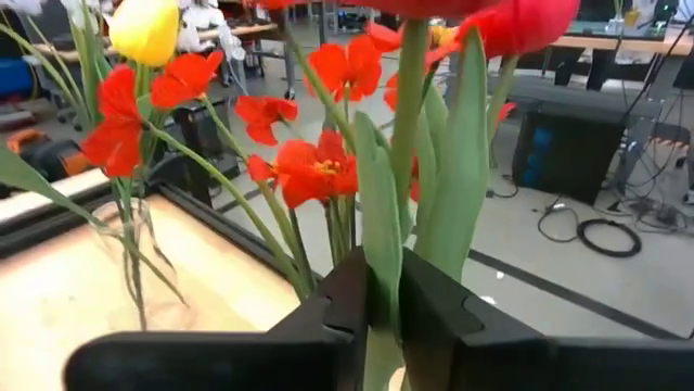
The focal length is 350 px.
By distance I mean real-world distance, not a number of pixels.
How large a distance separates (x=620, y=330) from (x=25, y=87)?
4458 mm

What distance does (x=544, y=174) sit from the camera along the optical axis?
219.5cm

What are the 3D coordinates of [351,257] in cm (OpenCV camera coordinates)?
(0.1, 1.6, 9.3)

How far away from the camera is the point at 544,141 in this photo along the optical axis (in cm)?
210.3

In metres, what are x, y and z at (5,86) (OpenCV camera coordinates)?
(-2.848, -0.929, 2.890)

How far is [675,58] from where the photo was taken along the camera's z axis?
1.813m

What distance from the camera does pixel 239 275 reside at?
432 mm

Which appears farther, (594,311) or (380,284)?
(594,311)

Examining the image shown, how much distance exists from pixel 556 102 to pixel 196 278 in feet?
7.294

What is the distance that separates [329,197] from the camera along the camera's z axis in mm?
124

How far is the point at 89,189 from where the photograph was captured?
0.575m

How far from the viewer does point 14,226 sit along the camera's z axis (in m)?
0.498

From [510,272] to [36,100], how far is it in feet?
13.468

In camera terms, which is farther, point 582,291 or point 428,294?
point 582,291

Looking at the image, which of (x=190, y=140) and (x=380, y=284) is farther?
(x=190, y=140)

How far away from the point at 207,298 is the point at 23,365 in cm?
17.1

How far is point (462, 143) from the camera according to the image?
102 mm

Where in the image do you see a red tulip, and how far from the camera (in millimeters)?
(521, 22), 102 millimeters
